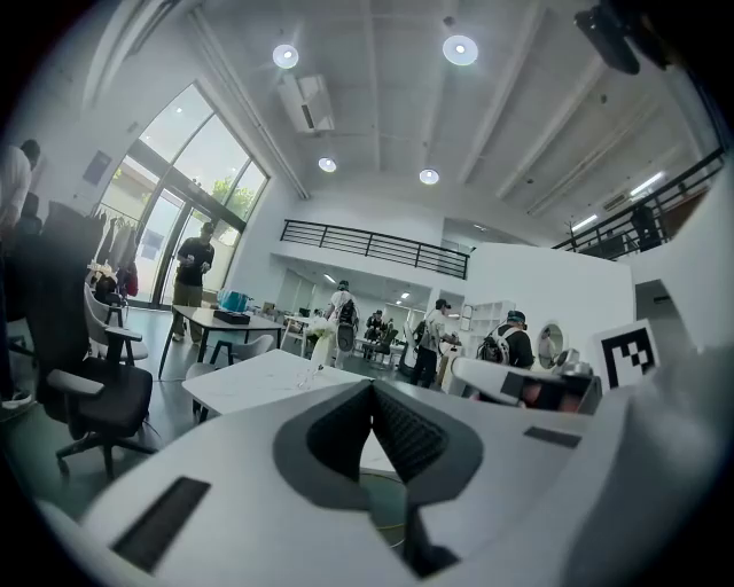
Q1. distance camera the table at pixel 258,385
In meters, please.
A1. 0.546 meters

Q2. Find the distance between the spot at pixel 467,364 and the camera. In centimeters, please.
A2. 14.7 centimeters

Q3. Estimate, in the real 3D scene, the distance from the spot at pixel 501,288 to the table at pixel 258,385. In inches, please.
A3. 148.2 inches

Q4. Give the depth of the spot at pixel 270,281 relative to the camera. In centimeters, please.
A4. 534.4 centimeters

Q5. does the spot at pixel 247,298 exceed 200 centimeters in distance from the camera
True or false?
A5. True

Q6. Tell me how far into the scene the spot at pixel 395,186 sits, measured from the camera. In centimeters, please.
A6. 509.5 centimeters

